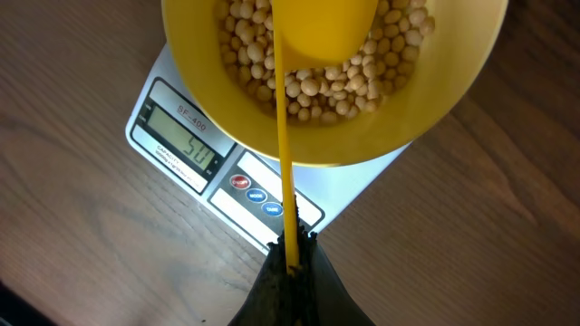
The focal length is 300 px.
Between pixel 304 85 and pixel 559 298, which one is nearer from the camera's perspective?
pixel 304 85

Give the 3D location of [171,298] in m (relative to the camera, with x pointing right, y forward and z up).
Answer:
(-0.106, 0.268, -0.125)

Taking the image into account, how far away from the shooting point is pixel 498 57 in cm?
16.5

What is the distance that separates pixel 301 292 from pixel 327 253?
16.5 cm

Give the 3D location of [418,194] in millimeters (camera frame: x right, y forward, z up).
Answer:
(88, 196, -22)

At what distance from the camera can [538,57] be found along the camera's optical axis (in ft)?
0.530

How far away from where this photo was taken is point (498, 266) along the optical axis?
0.200 metres

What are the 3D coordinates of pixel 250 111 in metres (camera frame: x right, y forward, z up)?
(-0.017, 0.137, 0.023)

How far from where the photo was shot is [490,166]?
7.18 inches

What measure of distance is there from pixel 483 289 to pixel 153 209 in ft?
0.846

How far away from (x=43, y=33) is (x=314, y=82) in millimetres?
218

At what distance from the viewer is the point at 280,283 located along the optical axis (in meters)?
0.067

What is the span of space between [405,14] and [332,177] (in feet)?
0.307

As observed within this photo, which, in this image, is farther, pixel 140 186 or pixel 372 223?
pixel 140 186

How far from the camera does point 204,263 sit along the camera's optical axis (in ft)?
0.815

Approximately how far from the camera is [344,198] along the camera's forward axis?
18.4cm

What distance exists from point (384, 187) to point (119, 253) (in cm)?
23.7

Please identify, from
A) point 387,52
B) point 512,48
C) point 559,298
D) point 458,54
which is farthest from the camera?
point 559,298

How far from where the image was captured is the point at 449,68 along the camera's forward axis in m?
0.108

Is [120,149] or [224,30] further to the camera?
[120,149]

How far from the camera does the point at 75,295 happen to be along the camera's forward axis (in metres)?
0.292

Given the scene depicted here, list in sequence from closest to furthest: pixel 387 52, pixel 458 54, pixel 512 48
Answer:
pixel 458 54 → pixel 387 52 → pixel 512 48
